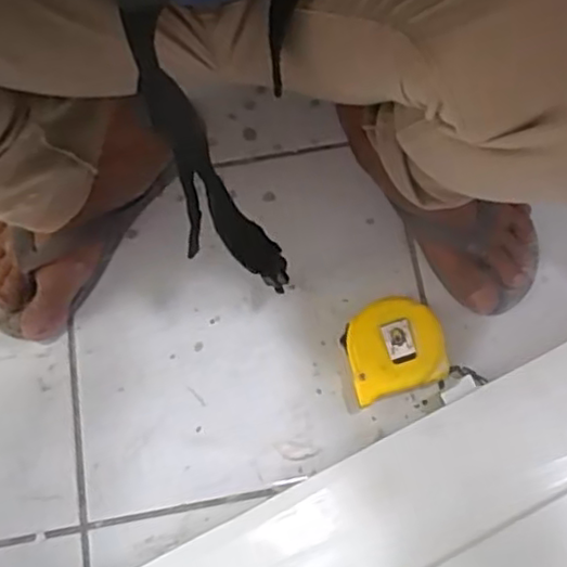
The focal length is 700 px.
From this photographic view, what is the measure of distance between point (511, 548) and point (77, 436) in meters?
0.352

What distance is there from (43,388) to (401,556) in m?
0.324

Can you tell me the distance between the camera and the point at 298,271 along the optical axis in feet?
2.008

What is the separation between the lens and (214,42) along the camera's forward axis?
47.2 cm

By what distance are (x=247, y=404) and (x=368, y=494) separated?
134mm

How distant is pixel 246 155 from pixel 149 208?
0.099 meters

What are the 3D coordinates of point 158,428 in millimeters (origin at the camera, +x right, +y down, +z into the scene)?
(-99, 119, 581)

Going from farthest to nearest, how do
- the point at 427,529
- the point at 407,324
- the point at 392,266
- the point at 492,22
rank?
the point at 392,266, the point at 407,324, the point at 427,529, the point at 492,22

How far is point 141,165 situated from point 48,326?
15.4 cm

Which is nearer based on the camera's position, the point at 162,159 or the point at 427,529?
the point at 427,529

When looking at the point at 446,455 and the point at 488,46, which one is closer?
the point at 488,46

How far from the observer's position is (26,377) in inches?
24.01

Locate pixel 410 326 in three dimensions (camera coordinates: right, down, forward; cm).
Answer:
(9.9, 3.4, 53.1)

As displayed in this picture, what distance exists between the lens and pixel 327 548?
1.606 ft

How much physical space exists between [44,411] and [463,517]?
34.8cm

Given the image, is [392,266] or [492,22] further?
[392,266]

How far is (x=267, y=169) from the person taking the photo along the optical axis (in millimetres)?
647

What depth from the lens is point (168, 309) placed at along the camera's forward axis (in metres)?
0.617

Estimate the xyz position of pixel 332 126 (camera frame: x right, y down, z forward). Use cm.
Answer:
(4.8, -14.2, 66.0)

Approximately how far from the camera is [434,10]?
0.279 meters

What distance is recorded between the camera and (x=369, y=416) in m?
0.557

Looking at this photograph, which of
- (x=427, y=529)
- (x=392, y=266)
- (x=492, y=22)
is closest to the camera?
(x=492, y=22)

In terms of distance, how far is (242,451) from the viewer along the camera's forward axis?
1.841ft
